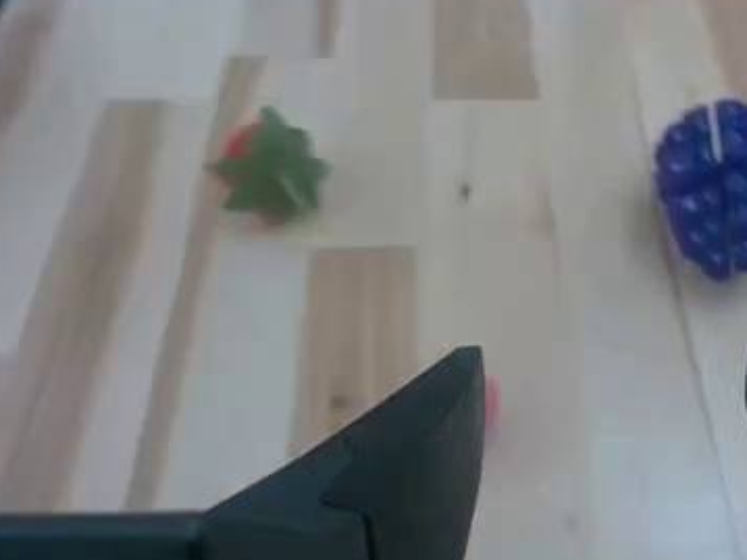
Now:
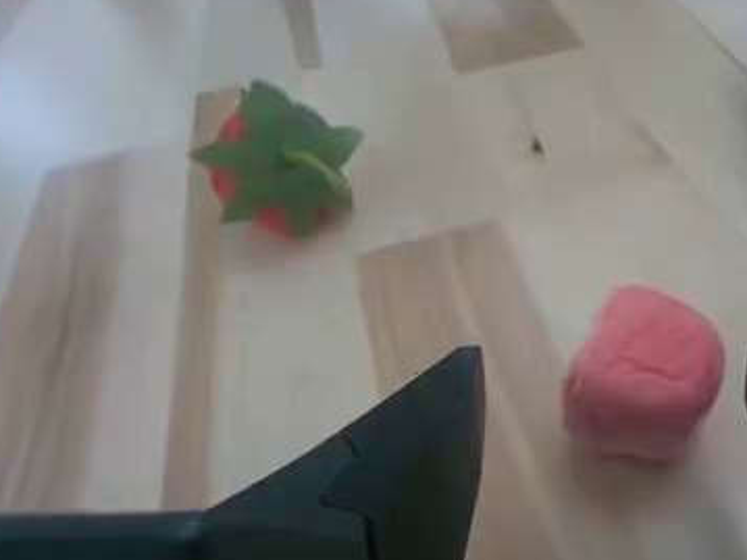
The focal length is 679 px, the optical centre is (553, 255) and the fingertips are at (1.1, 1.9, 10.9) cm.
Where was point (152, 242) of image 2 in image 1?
[172, 194]
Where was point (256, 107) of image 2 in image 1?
[259, 133]
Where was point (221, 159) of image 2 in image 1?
[226, 170]
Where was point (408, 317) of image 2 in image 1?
[333, 320]
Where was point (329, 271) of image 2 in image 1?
[291, 258]
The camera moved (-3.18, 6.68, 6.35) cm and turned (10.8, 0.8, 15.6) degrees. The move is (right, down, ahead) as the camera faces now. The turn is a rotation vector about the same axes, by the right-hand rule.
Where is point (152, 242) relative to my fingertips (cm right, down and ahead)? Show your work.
Match in image 1: (172, 194)
Lens distortion: small
With the camera's turn undone = (172, 194) rotated by (-10.8, -0.8, -15.6) degrees = (169, 430)
Parallax in y = 430 − 242 = 188 px
Pixels from centre = 430 − 255 = 175 px
Depth = (focal length × move down − pixels from centre × move ahead) / parallax = (679 × 6.68 − 175 × 6.35) / 188 = (4535.72 − 1111.25) / 188 = 3424.47 / 188 = 18.2 cm
Right of the camera ≈ -10.9 cm
Down from the camera ≈ -0.3 cm
Offset = (right, down, depth) − fingertips = (-10.9, -0.3, 18.2) − (1.1, 1.9, 10.9) = (-12.0, -2.2, 7.3) cm
Is that point where the fingertips would close? no
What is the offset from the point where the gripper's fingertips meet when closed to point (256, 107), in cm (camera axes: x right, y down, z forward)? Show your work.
Match in image 1: (259, 133)
Lens distortion: small
With the camera's turn undone = (259, 133) rotated by (-10.8, -0.8, -15.6) degrees = (244, 345)
Parallax in y = 345 − 107 = 238 px
Pixels from centre = 345 − 255 = 90 px
Depth = (focal length × move down − pixels from centre × move ahead) / parallax = (679 × 6.68 − 90 × 6.35) / 238 = (4535.72 − 571.5) / 238 = 3964.22 / 238 = 16.7 cm
Right of the camera = (x − centre x) × depth / focal length = (256 − 553) × 16.7 / 679 = -7.3 cm
Down from the camera = (y − centre y) × depth / focal length = (107 − 255) × 16.7 / 679 = -3.6 cm
Offset = (right, down, depth) − fingertips = (-7.3, -3.6, 16.7) − (1.1, 1.9, 10.9) = (-8.4, -5.5, 5.8) cm
Is that point where the fingertips would close? no
